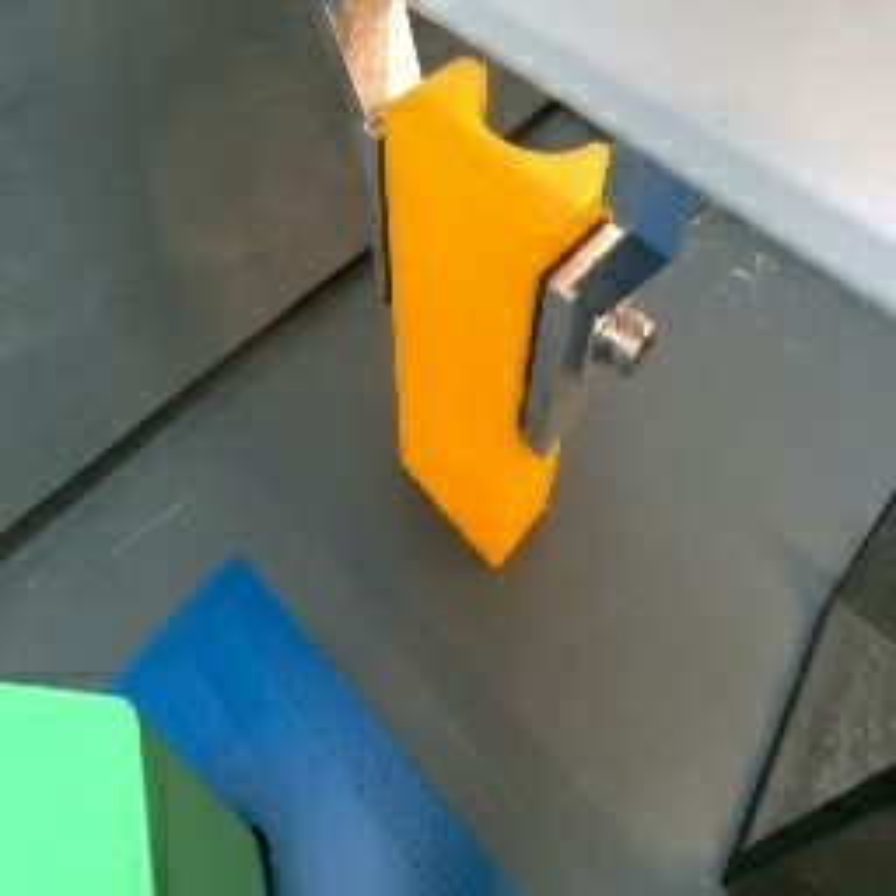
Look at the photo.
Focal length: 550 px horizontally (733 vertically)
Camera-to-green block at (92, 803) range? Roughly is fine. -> Approx. 56 millimeters.
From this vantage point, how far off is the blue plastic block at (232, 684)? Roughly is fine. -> Approx. 113 millimeters.
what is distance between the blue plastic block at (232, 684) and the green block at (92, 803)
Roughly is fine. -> Approx. 58 millimeters.
